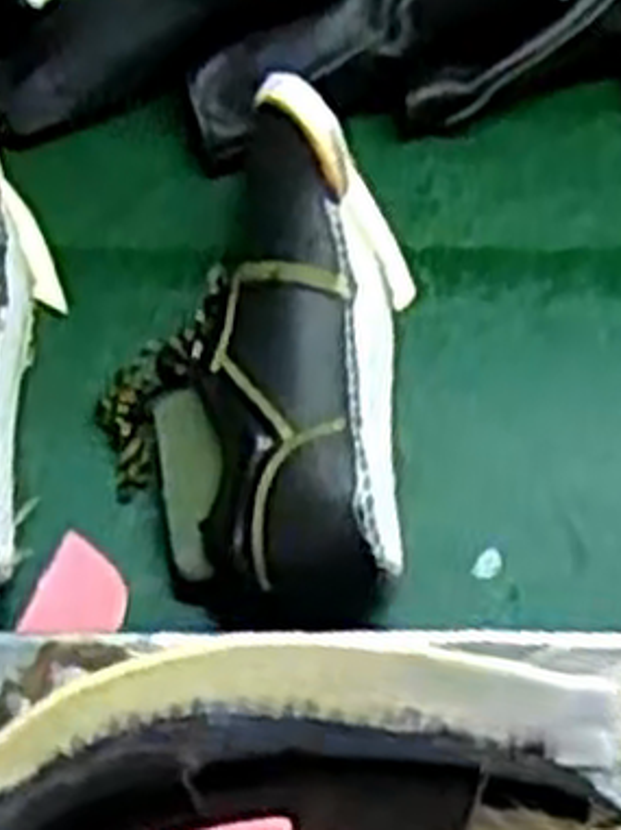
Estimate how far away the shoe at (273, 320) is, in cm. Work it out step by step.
Opposite edges: (273, 72), (245, 627)
Physical size across the line of sight ≈ 29.3 cm
Apparent size = √((273 − 245)² + (627 − 72)²) = 556 px
Focal length ≈ 1670 px
Depth = focal length × physical size / apparent size = 1670 × 29.3 / 556 = 88.0 cm
